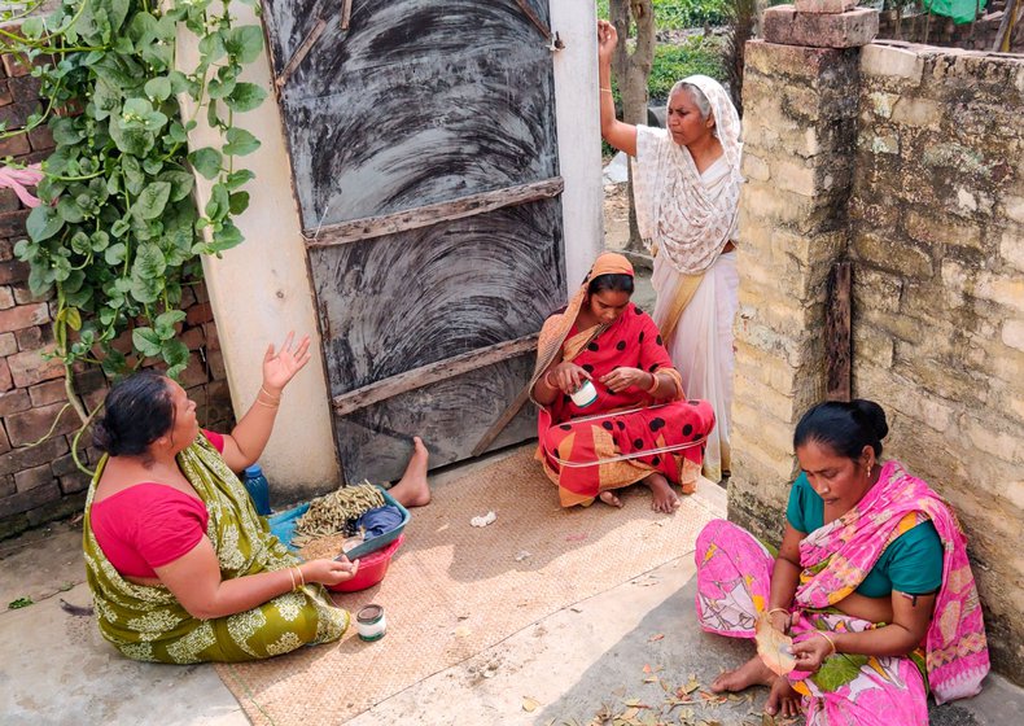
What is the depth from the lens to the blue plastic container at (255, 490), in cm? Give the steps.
Edges: (249, 467), (270, 514)
Real size across the view ≈ 24.0 cm
Size in pixels = √((270 - 249)² + (514 - 467)²) = 51 px
Focal length ≈ 1020 px
Distance from the camera = focal length · real size / size in pixels = 1020 · 24.0 / 51 = 480.0 cm
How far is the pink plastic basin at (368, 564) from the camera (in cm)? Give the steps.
Edges: (340, 593), (403, 534)
Real size across the view ≈ 35.8 cm
Size in pixels = √((403 - 340)² + (593 - 534)²) = 86 px
Distance from the camera = focal length · real size / size in pixels = 1020 · 35.8 / 86 = 424.6 cm
